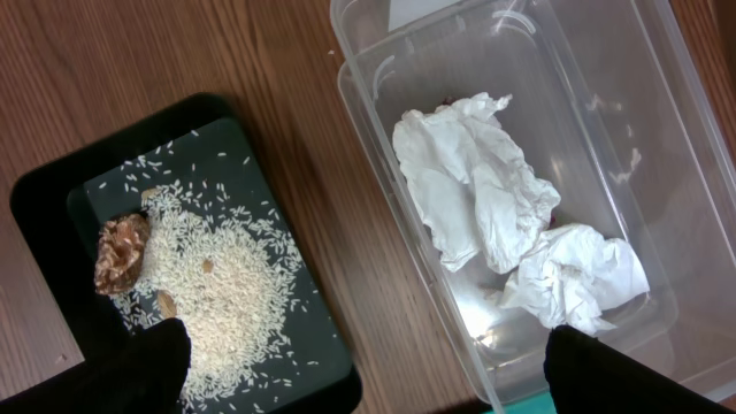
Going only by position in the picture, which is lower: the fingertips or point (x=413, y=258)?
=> The fingertips.
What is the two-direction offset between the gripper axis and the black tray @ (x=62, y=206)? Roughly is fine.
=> 0.26 metres to the left / 0.06 metres down.
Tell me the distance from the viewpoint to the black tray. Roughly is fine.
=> 0.31 metres.
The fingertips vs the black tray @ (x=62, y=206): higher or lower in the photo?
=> Lower.
